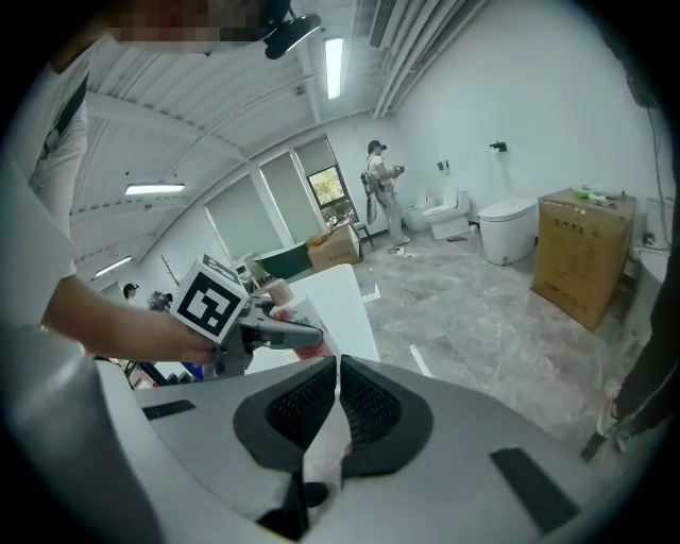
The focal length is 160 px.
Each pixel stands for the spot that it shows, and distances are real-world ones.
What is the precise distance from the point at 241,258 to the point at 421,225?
4118mm

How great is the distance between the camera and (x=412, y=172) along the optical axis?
3162 millimetres

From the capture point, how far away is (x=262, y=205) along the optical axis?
3463 millimetres

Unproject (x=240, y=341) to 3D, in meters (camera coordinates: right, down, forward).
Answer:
(-0.116, 0.079, 0.162)

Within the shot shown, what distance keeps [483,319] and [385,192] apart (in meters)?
2.179

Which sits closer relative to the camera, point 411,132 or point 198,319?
point 198,319

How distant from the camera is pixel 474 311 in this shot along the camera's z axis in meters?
0.923

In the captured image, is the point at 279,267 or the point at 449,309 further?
the point at 279,267

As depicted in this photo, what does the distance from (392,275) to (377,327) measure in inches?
31.93

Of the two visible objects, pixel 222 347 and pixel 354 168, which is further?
pixel 354 168

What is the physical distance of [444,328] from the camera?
0.926 meters

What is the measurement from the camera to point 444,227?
7.113ft

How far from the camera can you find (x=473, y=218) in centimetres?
206.8

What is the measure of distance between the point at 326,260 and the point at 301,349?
2472 mm

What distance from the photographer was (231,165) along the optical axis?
2.802 m

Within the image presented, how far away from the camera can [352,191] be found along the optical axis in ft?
11.285

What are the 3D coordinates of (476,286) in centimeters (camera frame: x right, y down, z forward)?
(115.2, 10.7, 111.1)
